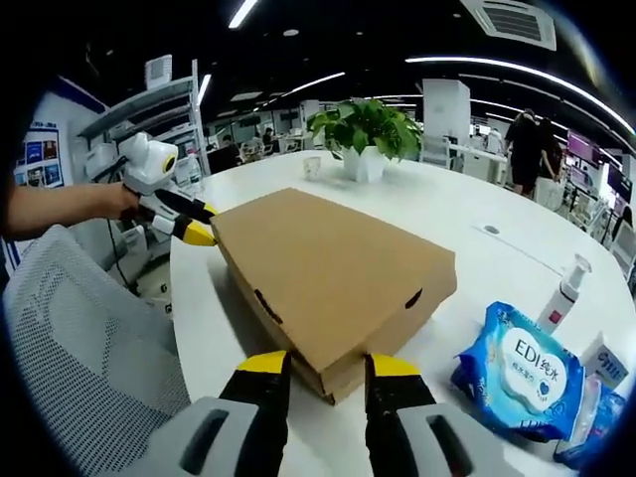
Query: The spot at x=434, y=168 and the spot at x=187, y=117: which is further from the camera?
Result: the spot at x=187, y=117
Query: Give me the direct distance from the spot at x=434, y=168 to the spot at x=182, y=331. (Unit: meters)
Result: 1.15 m
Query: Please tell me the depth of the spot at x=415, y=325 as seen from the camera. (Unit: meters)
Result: 0.14 m
